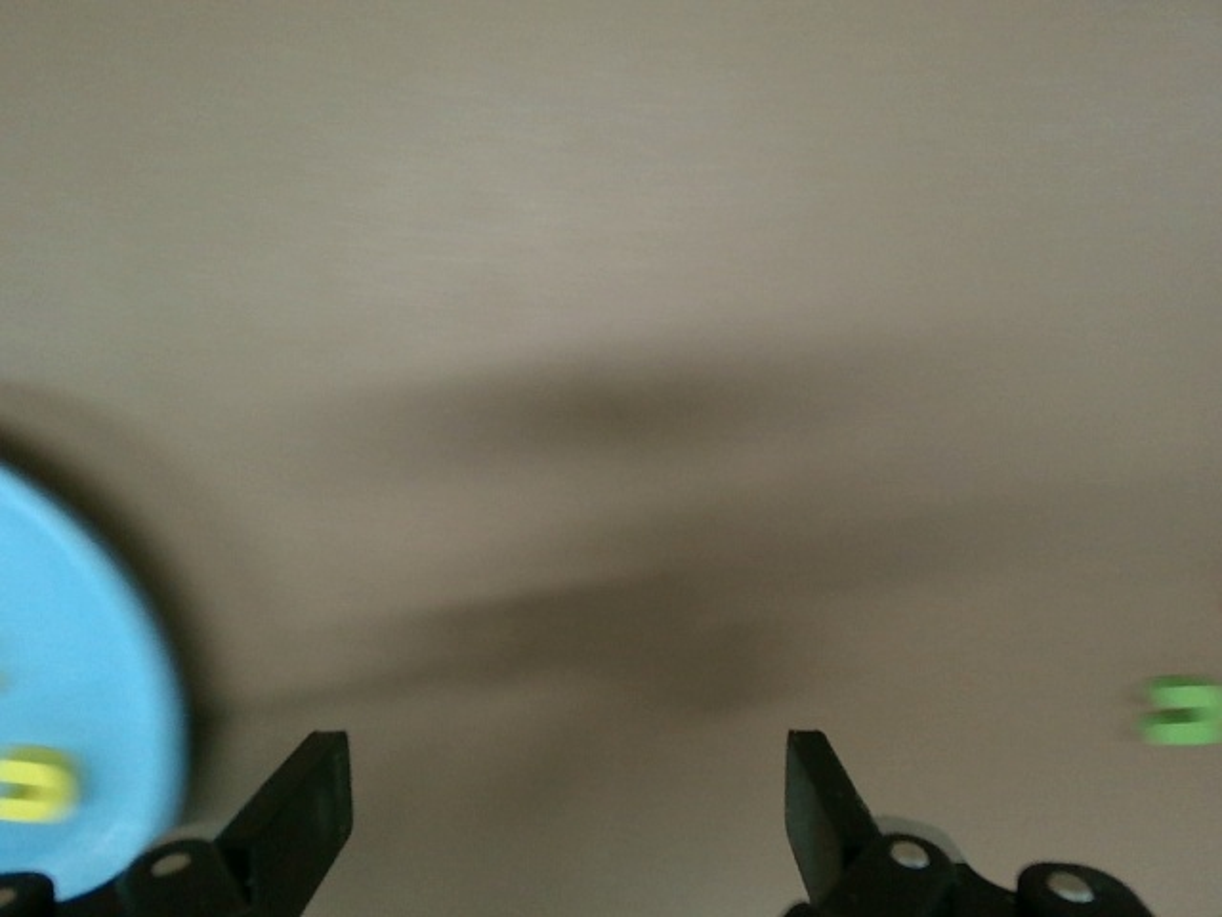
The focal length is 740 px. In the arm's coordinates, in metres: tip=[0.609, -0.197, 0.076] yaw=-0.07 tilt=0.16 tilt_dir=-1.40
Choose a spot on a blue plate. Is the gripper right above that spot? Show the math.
Blue plate: pixel (90, 696)
Where the gripper would land: (575, 596)
Error right in the picture: about -0.155 m
Error up in the picture: about -0.023 m
Picture right, in the arm's axes = (cos(yaw), sin(yaw)) = (cos(-0.07), sin(-0.07)) = (0.998, -0.070)
Picture up, in the arm's axes = (-sin(yaw), cos(yaw)) = (0.070, 0.998)
Move = error right * picture right + error up * picture up = -0.155 * (0.998, -0.070) + (-0.023) * (0.070, 0.998) = (-0.156, -0.012) m
New position = tip + move = (0.609, -0.197) + (-0.156, -0.012) = (0.453, -0.209) m
Length of the move = sqrt((-0.156)^2 + (-0.012)^2) = 0.156 m
Lined up (within 0.02 m)? 0.156 >= 0.02, so no
